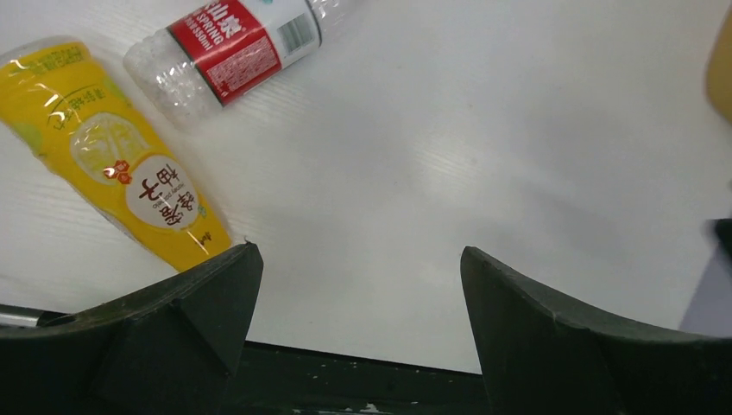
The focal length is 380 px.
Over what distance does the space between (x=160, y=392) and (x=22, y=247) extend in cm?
29.1

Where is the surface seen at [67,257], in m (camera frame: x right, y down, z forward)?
(-0.237, 0.035, 0.289)

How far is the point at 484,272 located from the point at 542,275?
16.99 inches

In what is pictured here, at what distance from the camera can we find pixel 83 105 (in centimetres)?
22.0

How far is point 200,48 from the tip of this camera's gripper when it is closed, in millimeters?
184

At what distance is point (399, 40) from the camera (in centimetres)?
35.2

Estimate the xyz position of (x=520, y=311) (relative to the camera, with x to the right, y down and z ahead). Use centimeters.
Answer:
(3.6, 2.4, 9.0)

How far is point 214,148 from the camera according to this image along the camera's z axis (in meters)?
0.313

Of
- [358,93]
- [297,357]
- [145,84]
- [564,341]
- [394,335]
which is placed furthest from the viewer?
[394,335]

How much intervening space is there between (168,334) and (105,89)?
218 mm

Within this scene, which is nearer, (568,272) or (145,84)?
(145,84)

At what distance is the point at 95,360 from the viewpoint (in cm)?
6.2

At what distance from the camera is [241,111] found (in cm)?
31.4

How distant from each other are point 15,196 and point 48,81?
114mm

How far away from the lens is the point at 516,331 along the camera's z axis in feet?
0.300

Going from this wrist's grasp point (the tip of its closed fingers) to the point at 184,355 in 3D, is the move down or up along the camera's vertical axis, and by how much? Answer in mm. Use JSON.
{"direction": "down", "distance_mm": 19}

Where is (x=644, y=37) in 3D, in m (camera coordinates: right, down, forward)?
(0.350, -0.223, 0.474)

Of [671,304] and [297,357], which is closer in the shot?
[297,357]

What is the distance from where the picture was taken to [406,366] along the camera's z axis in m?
0.445

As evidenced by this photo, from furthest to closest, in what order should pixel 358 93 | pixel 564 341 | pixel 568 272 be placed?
pixel 568 272, pixel 358 93, pixel 564 341

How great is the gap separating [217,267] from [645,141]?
602mm

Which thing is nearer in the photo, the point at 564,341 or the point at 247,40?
the point at 564,341

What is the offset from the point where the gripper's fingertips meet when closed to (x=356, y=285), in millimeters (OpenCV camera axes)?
(-11, 61, 244)

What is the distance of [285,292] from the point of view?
1.197 ft

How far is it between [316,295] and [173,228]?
0.162 m

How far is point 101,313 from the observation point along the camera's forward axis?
80mm

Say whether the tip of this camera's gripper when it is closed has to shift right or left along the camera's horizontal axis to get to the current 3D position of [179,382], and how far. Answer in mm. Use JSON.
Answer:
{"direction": "left", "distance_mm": 41}
